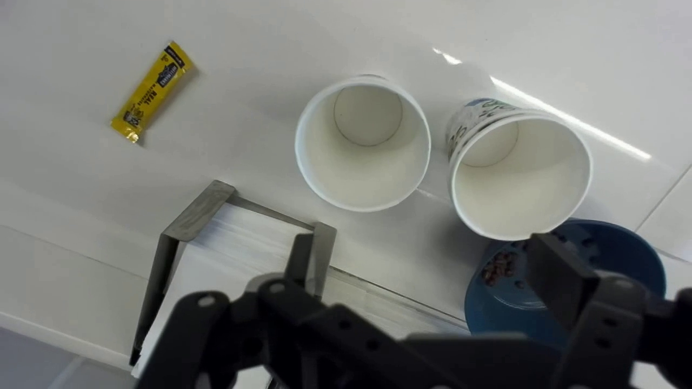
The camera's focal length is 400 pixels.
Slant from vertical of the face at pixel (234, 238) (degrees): 10
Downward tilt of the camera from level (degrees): 64
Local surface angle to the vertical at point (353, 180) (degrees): 1
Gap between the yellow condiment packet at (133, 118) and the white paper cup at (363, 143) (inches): 4.4
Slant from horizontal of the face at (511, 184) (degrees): 88
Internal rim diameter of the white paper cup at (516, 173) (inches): 3.2
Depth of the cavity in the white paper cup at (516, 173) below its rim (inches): 4.5
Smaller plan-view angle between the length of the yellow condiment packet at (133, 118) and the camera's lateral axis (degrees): 46
